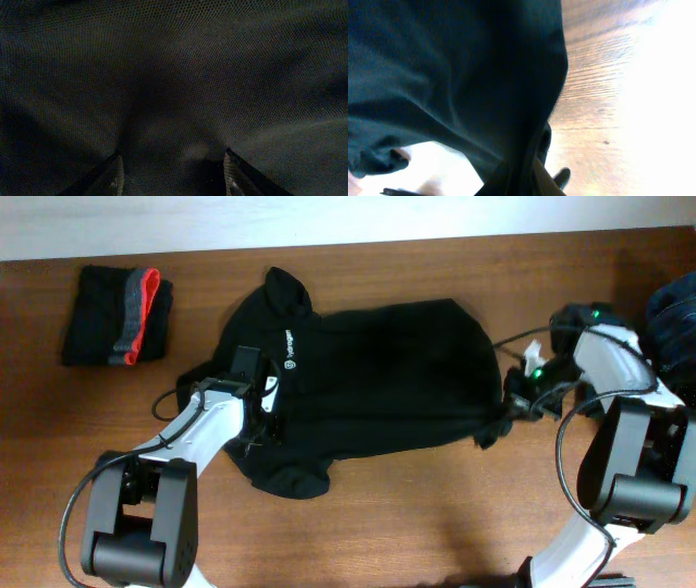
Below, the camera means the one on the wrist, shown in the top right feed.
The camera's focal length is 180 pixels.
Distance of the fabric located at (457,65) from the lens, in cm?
14.0cm or so.

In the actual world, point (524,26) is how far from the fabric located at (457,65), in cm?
I get 6.5cm.

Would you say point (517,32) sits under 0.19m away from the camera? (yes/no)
Yes

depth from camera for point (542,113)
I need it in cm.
It's roughly 14.1cm from the lens.

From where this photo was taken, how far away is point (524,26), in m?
About 0.106m from the camera.

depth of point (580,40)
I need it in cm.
Roughly 10.5cm.

